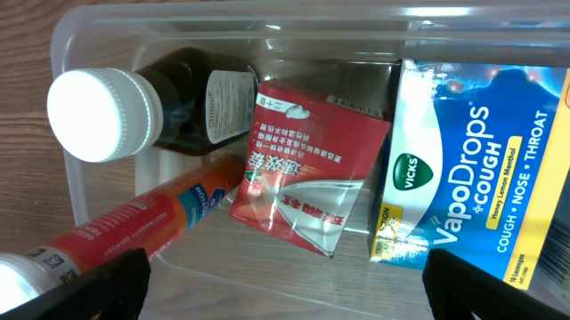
The straight-line distance between the gripper tips and the red tube at <134, 226> is 2.5 in.
The separation between the fingertips and the red sachet at <306, 178> measures 2.7 in.
From the fingertips, the distance to the white cap at <98, 116> comes to 2.9 in.
